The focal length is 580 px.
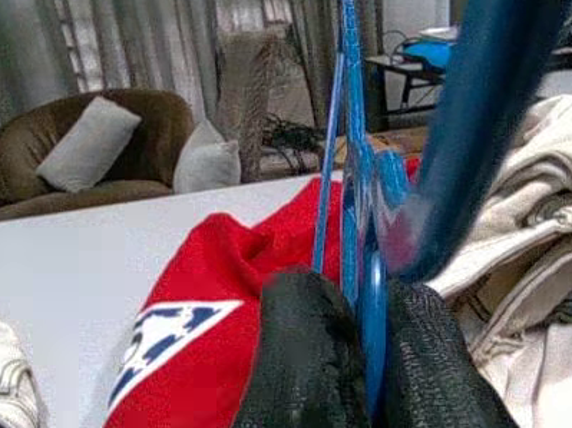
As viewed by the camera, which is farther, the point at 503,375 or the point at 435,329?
the point at 503,375

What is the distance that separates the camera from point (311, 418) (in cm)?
5.9

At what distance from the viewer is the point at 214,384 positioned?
0.30 metres

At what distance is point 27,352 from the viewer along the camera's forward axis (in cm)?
44.4

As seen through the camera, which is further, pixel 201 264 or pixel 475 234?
pixel 201 264

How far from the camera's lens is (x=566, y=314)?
32.3cm

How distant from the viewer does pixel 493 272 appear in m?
0.32

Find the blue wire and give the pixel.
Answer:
[503,49]

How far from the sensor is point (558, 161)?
32.2cm

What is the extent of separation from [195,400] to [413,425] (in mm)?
250

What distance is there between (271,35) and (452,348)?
4.912ft

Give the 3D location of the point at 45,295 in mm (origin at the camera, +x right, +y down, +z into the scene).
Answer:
(-224, 77, 545)

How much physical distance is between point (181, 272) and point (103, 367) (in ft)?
0.28

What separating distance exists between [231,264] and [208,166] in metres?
1.10

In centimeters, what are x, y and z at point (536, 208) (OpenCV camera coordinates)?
(14.4, -0.3, 32.9)

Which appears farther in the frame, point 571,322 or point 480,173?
point 571,322

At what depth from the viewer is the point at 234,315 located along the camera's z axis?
0.36 m

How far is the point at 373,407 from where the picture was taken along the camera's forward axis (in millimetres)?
70
